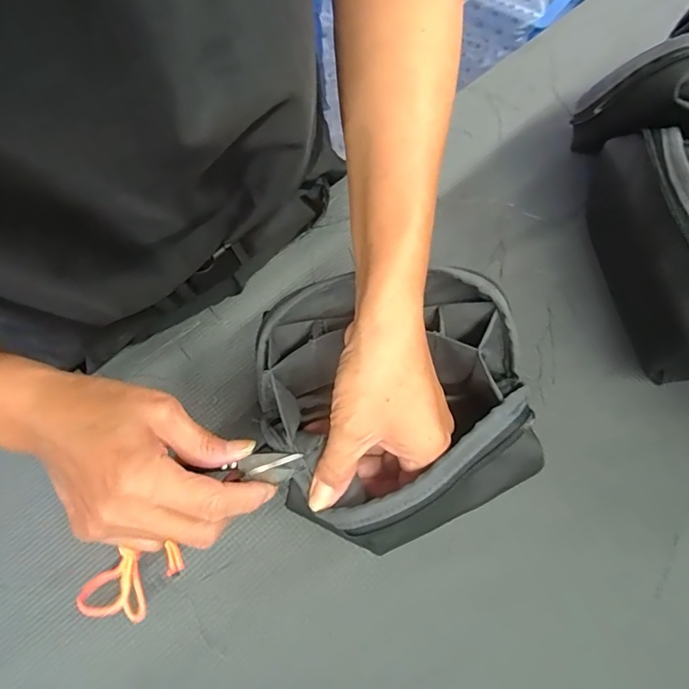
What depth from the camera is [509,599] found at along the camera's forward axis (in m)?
0.326

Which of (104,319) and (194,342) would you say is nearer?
(104,319)

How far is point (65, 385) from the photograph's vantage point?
0.243m

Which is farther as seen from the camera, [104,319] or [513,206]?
[513,206]

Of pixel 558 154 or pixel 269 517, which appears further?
pixel 558 154

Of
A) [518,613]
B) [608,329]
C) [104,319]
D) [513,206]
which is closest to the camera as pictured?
[104,319]

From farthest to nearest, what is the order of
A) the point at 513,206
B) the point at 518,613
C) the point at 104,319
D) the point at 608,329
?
the point at 513,206 > the point at 608,329 > the point at 518,613 > the point at 104,319

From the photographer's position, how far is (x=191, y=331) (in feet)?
1.253

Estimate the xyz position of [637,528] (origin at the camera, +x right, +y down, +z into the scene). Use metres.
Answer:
(0.200, 0.126, 0.331)

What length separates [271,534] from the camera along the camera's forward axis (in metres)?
0.335

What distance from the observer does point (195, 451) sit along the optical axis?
25.3 centimetres

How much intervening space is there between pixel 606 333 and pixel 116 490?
1.151ft

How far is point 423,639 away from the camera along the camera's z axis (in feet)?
1.097

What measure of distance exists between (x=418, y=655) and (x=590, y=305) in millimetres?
288

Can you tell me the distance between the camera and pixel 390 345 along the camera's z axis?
0.237m

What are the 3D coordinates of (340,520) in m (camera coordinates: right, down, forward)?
(-0.002, 0.090, 0.248)

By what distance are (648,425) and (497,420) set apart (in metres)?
0.178

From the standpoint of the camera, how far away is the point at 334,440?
0.246 m

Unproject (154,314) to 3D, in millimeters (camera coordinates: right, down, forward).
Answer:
(-134, -21, 341)

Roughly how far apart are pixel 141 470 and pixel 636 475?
325 mm

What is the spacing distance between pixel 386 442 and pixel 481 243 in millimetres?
236

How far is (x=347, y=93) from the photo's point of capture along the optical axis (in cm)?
25.9

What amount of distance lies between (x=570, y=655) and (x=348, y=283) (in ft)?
0.906
